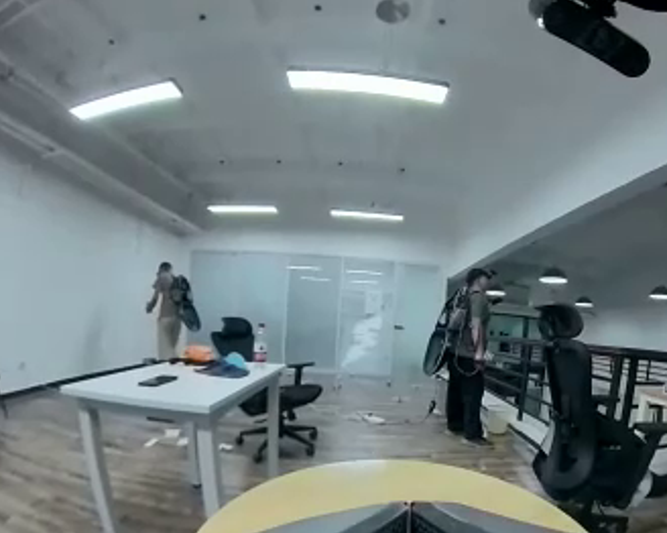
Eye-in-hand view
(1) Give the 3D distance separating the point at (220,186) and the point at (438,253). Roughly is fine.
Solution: Around 4.4 metres.
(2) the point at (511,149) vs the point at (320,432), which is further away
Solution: The point at (511,149).
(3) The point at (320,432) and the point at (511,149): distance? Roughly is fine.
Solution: Around 4.0 metres.
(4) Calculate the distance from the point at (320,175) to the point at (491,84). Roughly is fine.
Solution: Around 3.4 metres.
